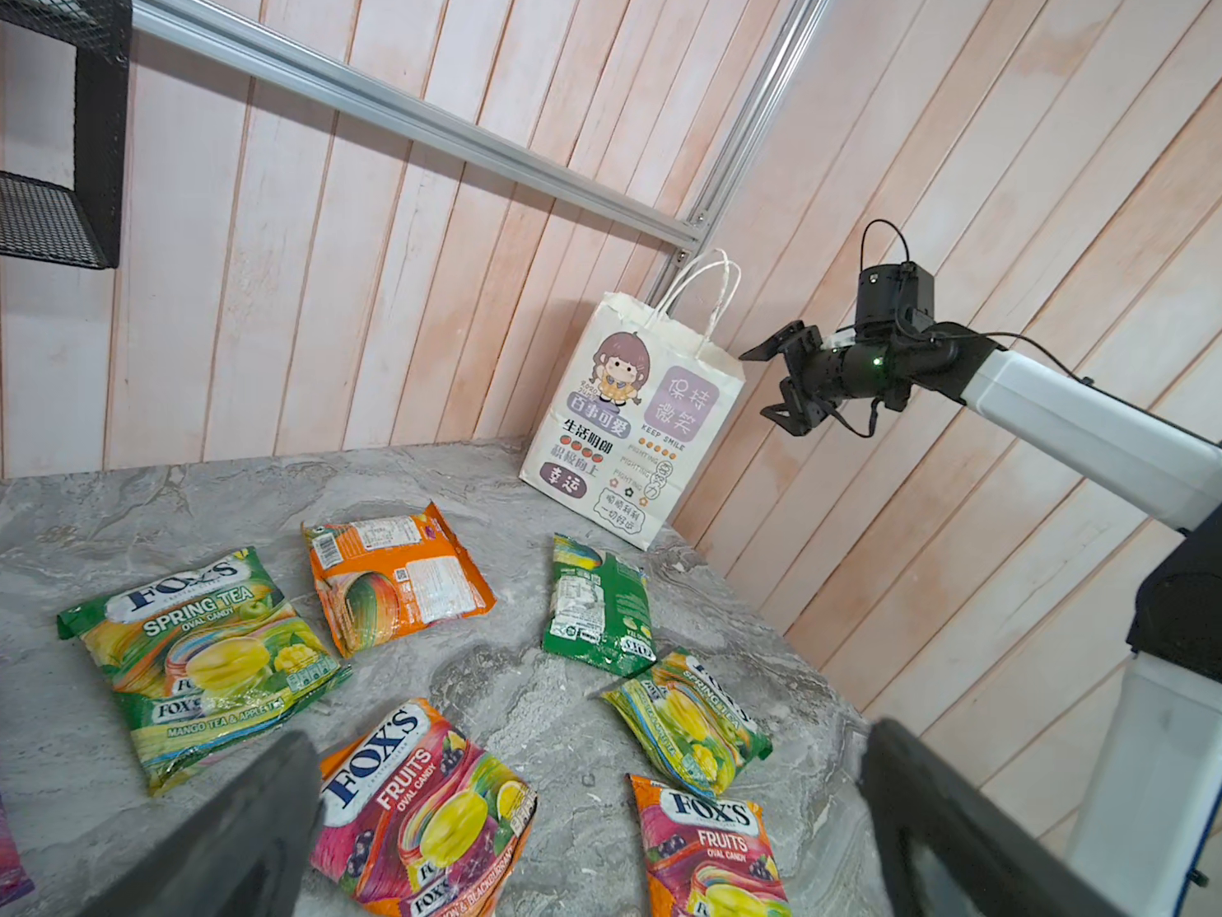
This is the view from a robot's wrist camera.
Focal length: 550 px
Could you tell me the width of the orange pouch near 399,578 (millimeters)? About 139 mm.
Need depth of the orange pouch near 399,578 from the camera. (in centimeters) About 51.6 cm.
